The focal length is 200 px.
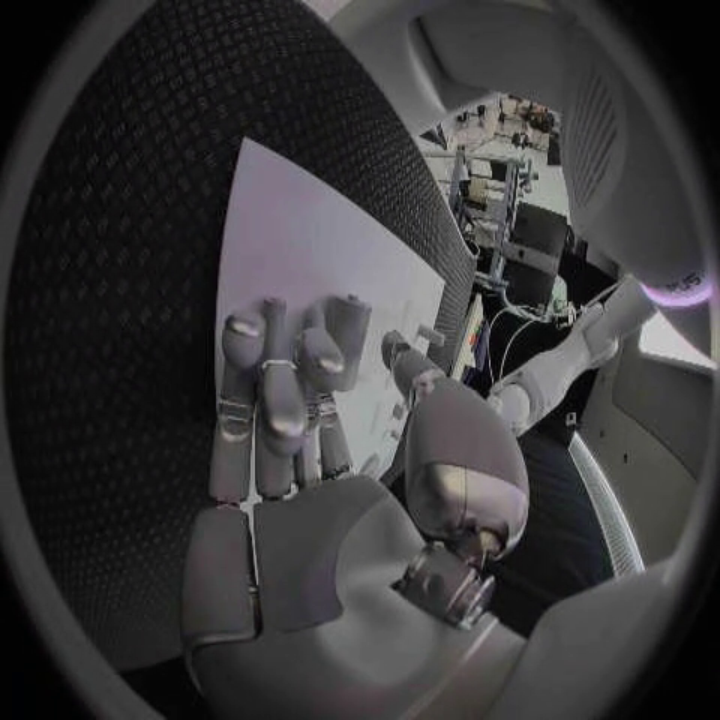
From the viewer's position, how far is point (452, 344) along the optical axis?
57.5 cm

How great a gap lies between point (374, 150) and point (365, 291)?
109 millimetres

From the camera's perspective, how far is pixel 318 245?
0.447ft

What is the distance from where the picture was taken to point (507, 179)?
0.740 meters

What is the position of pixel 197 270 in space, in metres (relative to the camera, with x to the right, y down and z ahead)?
(-0.086, -0.039, 0.086)

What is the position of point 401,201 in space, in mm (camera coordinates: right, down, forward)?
(51, -141, 196)

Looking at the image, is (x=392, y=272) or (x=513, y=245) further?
(x=513, y=245)

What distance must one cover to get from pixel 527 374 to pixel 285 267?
0.461 meters

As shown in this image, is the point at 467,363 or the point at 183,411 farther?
the point at 467,363

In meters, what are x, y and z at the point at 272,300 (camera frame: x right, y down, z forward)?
(-0.049, -0.028, 0.111)

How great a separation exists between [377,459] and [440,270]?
0.993 feet

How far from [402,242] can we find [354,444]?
8.93 inches

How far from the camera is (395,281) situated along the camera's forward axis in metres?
0.225

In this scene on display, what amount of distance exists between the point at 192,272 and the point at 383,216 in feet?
0.554

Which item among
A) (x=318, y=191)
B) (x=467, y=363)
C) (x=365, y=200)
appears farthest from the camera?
(x=467, y=363)

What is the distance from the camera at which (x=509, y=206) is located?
79.0cm

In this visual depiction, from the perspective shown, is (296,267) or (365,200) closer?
(296,267)

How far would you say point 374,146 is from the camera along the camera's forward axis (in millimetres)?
142

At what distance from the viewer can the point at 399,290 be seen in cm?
23.9

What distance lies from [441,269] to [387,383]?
20.5cm

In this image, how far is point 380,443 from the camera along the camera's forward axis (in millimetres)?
360

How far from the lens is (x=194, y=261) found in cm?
8.3

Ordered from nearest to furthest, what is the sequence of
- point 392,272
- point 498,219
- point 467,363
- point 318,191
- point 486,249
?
1. point 318,191
2. point 392,272
3. point 498,219
4. point 467,363
5. point 486,249
